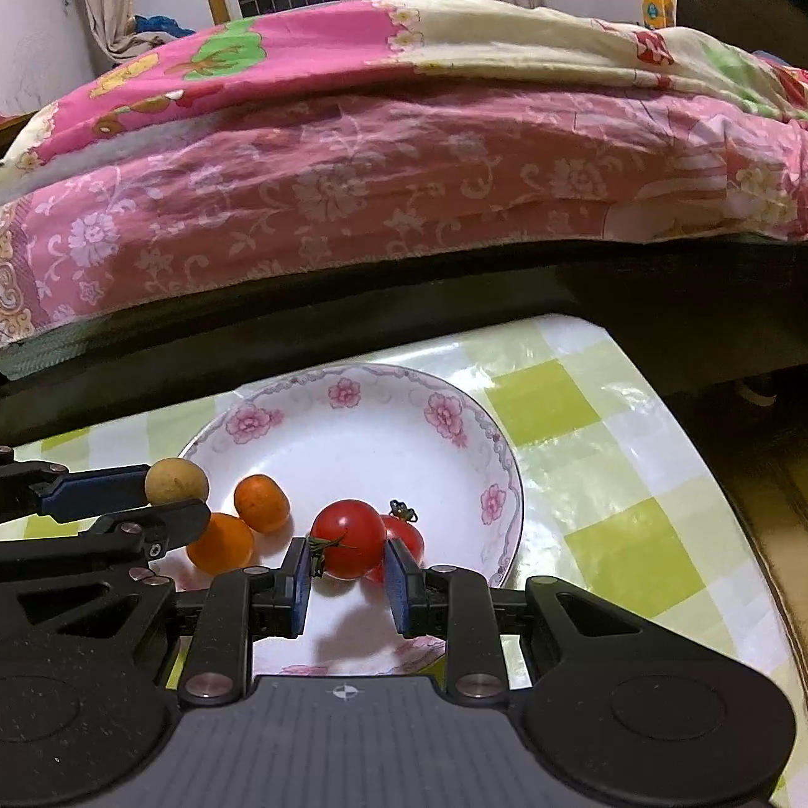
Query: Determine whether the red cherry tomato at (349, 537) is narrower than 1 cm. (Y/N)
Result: N.
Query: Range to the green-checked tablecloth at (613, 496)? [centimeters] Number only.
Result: 20.3
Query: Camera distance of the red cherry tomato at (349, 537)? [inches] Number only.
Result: 5.4
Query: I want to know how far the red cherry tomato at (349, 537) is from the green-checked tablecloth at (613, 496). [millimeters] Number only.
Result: 148
